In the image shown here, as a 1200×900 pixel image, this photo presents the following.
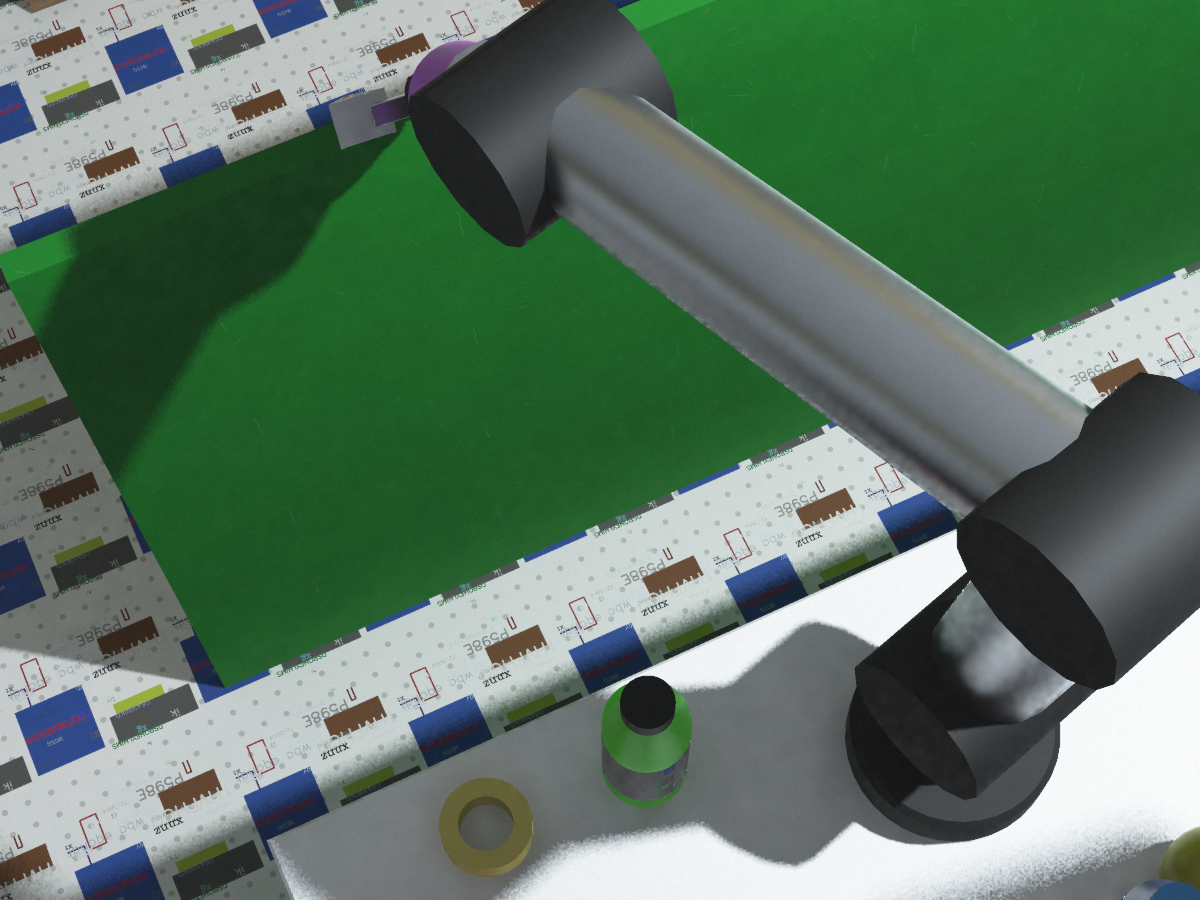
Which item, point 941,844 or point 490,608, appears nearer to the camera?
point 941,844

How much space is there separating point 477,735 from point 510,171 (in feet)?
3.371

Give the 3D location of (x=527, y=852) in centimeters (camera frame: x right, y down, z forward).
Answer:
(-4.2, 23.4, 128.4)

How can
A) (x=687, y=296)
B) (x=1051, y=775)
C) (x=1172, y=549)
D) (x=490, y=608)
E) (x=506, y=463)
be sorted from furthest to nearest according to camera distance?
(x=490, y=608) > (x=506, y=463) > (x=1051, y=775) > (x=687, y=296) > (x=1172, y=549)

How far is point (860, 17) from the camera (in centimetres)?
147.6

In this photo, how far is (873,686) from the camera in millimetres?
1183

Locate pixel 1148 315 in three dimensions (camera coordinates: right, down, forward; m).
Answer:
(0.541, -0.133, 2.184)

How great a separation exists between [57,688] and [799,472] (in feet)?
2.372

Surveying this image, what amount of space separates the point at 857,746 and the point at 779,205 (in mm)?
382

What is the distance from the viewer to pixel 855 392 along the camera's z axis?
3.210 feet

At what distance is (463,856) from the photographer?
1.266 meters

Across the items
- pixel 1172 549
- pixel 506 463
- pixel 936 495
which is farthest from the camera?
pixel 506 463

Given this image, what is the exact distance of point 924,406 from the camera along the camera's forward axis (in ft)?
3.139

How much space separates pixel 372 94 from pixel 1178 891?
62.2 cm

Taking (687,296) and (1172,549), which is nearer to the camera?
(1172,549)

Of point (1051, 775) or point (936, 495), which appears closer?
point (936, 495)

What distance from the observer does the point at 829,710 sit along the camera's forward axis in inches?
51.92

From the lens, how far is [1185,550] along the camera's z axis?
0.899 metres

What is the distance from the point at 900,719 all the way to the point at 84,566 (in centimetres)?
111.0

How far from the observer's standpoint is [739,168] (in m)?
1.056

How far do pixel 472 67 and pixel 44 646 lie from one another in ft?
3.697

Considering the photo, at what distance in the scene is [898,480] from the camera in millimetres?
2115

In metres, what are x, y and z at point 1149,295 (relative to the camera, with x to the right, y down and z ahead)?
(0.544, -0.153, 2.192)
